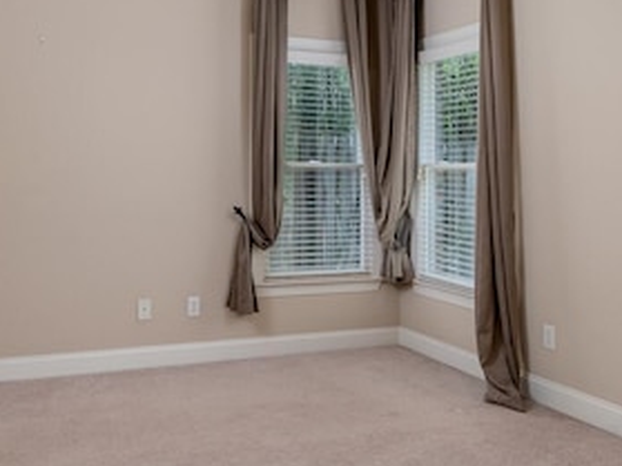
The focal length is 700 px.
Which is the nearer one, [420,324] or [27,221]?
[27,221]

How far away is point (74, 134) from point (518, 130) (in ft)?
8.68

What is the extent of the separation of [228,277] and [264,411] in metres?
1.17

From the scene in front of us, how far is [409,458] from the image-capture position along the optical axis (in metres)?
3.23

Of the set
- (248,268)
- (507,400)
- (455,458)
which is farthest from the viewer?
(248,268)

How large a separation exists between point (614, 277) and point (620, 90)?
91 cm

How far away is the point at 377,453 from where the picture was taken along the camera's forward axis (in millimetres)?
3269

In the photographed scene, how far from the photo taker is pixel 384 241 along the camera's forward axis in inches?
197

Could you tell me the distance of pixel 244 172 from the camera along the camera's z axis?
4716mm

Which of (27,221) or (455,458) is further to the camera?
(27,221)

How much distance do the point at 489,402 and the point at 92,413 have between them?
2125 mm

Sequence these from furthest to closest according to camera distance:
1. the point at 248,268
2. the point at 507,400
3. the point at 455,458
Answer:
the point at 248,268
the point at 507,400
the point at 455,458

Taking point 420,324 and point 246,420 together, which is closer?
point 246,420

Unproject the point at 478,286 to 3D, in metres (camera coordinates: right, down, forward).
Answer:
(0.94, 0.30, 4.12)

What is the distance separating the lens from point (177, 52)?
14.6 feet

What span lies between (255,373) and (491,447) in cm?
160

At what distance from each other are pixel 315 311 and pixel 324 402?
1114 mm

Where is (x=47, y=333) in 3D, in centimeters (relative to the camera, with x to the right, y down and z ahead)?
(-161, 61, 424)

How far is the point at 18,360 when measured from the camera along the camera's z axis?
13.7 ft

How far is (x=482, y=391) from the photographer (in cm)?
420

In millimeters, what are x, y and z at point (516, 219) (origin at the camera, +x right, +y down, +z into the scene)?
(1158, -86, 4101)

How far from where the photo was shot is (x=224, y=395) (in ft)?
13.2

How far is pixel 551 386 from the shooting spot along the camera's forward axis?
3948 millimetres
